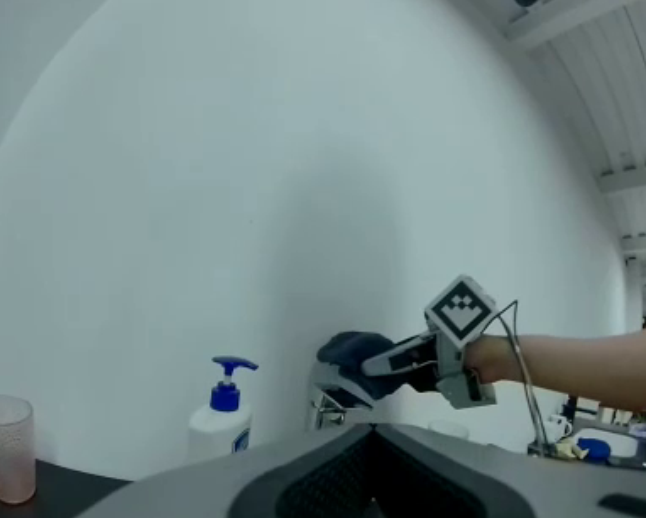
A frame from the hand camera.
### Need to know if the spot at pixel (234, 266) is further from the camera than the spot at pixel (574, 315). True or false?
false

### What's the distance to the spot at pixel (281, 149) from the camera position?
about 40 cm

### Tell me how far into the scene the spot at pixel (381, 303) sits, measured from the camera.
about 43 cm

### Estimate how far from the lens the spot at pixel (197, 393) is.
about 30 cm

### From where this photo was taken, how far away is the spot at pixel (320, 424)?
about 28 cm

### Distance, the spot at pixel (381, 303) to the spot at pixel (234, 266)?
about 25 cm

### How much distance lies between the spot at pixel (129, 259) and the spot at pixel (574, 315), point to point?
about 157 cm

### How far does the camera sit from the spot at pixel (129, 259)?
about 30 cm

